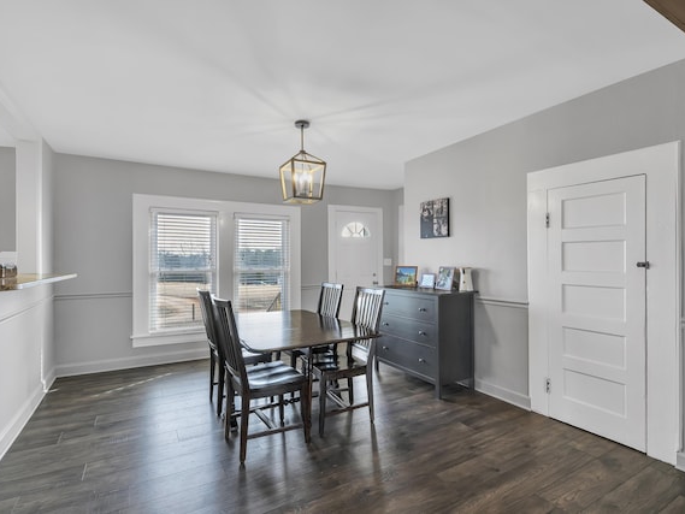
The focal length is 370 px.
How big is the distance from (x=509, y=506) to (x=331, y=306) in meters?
2.18

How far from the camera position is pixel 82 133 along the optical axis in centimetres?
328

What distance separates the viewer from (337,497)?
1.97m

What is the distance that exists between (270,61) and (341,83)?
20.0 inches

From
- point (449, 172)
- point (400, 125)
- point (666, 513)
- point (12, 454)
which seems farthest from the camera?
point (449, 172)

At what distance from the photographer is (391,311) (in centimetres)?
391

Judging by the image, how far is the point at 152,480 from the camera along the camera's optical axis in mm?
2100

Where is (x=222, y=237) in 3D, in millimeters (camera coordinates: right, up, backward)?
(-1556, 248, -4702)

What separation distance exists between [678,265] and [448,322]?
1.63 m

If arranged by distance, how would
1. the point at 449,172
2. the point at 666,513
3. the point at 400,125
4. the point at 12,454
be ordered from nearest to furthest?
the point at 666,513, the point at 12,454, the point at 400,125, the point at 449,172

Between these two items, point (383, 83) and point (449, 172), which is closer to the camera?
point (383, 83)

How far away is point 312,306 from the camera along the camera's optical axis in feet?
17.6

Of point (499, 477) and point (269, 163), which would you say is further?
point (269, 163)

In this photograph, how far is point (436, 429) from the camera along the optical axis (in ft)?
9.09

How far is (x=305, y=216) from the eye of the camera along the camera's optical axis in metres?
5.31

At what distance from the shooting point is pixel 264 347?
2.33 metres

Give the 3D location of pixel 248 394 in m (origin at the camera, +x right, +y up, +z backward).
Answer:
(-0.60, -0.87, -2.31)

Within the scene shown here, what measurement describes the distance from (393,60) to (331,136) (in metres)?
1.33

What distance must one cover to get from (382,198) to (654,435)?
4396 millimetres

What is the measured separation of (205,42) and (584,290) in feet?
9.87

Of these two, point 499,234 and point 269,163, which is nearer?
point 499,234

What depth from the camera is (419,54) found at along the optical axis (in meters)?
2.15

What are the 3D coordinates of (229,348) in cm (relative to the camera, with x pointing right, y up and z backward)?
(-78, -63, -250)
